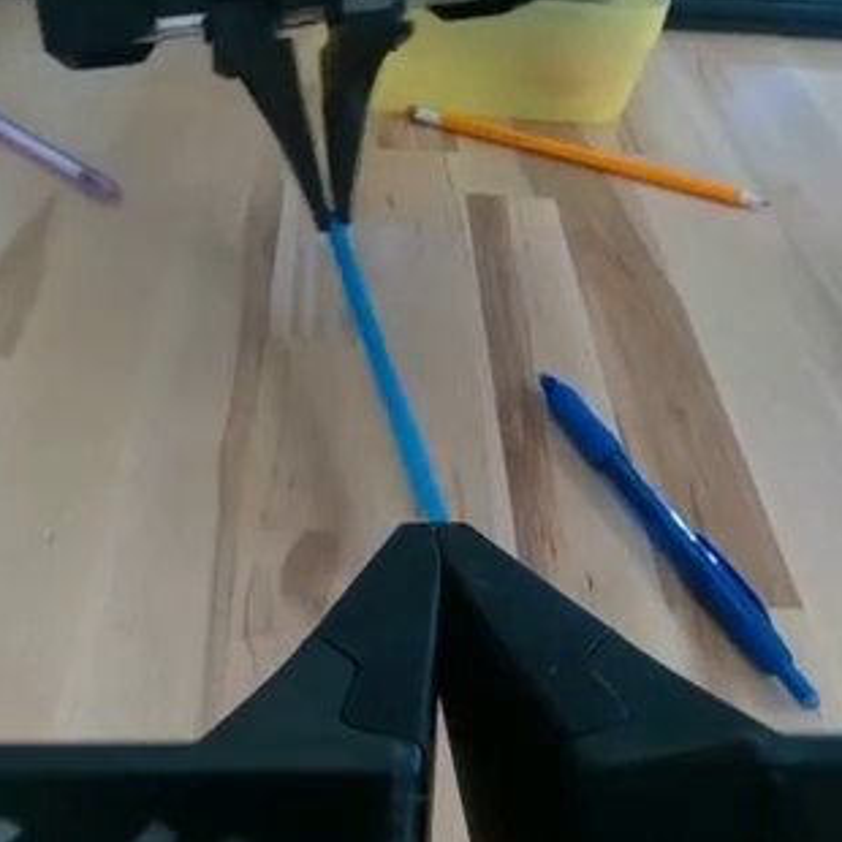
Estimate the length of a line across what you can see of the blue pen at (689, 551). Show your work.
Physical size ≈ 13.8 cm
Opposite edges: (542, 375), (817, 705)
Apparent size = √((817 - 542)² + (705 - 375)²) = 430 px
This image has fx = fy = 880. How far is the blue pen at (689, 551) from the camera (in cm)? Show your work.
Depth = focal length · physical size / apparent size = 880 · 13.8 / 430 = 28.2 cm
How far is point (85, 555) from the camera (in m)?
0.268
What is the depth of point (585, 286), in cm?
37.9
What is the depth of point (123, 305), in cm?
35.2
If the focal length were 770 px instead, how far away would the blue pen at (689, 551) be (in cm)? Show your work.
Depth = focal length · physical size / apparent size = 770 · 13.8 / 430 = 24.7 cm
